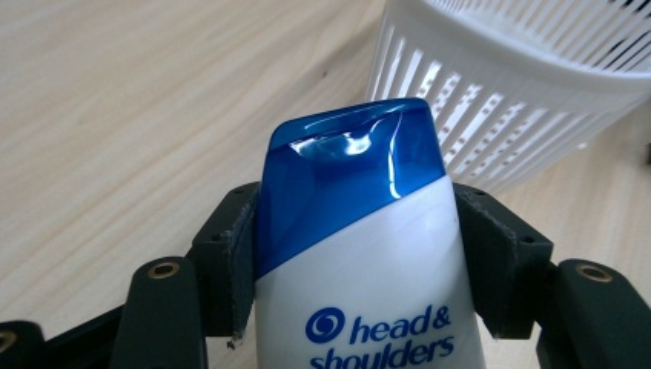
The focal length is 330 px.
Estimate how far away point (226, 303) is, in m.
0.070
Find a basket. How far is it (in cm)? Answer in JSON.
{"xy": [525, 69], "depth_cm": 10.6}
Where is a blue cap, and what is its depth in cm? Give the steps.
Location: (353, 156)
Opposite edges: (258, 207), (430, 112)
Size in pixels = sqrt((430 - 258)^2 + (207 - 112)^2) = 196 px
True size ≈ 5.1 cm
Depth = focal length * true size / size in pixels = 330 * 5.1 / 196 = 8.6 cm
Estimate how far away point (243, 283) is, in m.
0.077
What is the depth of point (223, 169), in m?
0.185
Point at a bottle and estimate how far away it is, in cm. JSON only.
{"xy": [364, 300], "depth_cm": 7.6}
